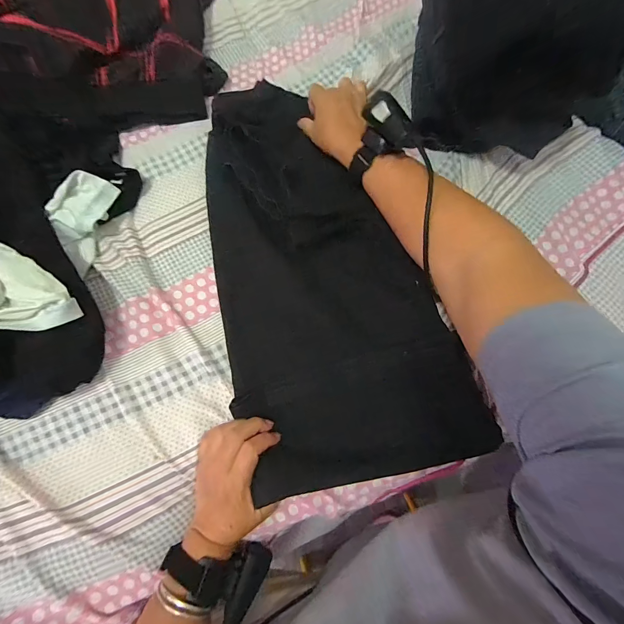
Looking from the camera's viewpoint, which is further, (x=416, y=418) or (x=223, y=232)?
(x=223, y=232)

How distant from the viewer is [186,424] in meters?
0.342

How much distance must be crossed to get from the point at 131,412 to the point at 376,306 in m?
0.301

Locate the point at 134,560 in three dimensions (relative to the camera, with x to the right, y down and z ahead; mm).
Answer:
(-178, 249, 316)

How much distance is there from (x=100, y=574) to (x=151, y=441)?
129mm

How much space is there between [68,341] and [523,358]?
1.361ft

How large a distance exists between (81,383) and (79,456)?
7.6 centimetres

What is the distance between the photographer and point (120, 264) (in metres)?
0.393

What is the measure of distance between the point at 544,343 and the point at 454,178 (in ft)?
0.927

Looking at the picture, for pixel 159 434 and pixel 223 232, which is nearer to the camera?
pixel 159 434

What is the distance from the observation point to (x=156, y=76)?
437mm

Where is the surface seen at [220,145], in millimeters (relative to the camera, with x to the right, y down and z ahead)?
(-117, -212, 401)

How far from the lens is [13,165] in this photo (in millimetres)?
388

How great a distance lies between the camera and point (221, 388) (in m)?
0.357

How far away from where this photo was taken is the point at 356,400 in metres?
0.351

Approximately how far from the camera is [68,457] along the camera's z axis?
33.3cm

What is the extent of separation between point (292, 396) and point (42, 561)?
28.2 cm

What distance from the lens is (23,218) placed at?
356 millimetres

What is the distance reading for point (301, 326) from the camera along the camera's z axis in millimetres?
370

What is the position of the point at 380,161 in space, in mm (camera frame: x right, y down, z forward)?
(76, -168, 350)

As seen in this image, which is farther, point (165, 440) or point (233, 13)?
point (233, 13)
